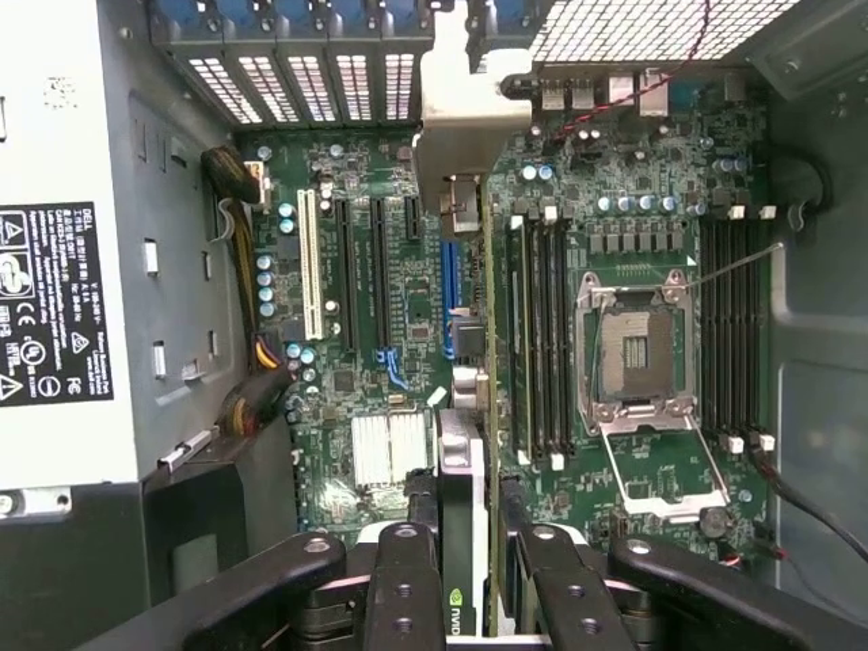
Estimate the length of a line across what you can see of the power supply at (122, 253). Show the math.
Real size: about 15.1 cm
Edge pixels: (122, 34), (122, 482)
Size in pixels = 482 - 34 = 448 px
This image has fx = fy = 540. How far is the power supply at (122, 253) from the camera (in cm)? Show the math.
Distance = focal length * real size / size in pixels = 540 * 15.1 / 448 = 18.2 cm
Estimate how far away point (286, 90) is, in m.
0.252
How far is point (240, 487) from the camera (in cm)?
20.8
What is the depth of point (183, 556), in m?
0.190
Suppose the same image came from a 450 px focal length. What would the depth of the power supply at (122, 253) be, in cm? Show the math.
Distance = focal length * real size / size in pixels = 450 * 15.1 / 448 = 15.2 cm
